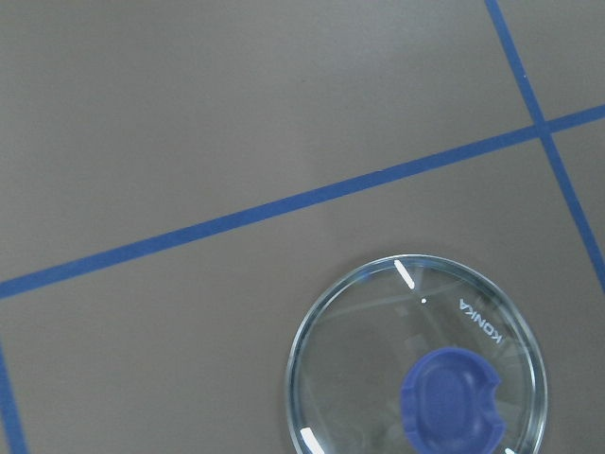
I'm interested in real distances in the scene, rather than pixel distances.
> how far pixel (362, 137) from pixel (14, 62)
23.7 centimeters
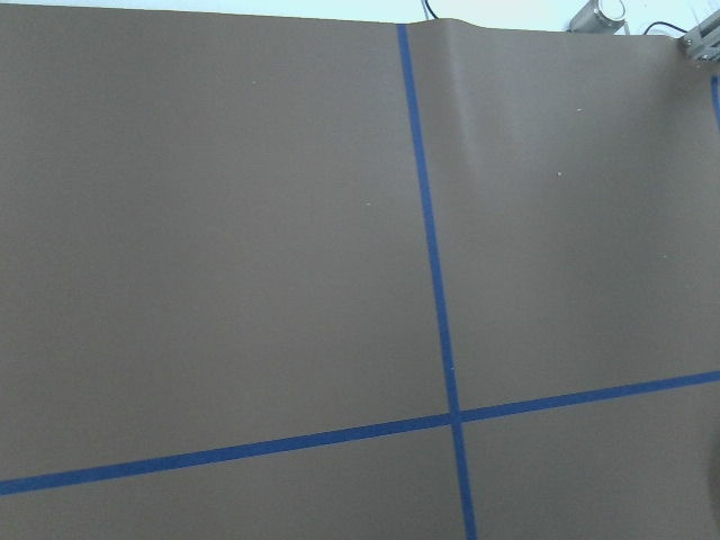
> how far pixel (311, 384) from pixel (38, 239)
24.2 centimeters
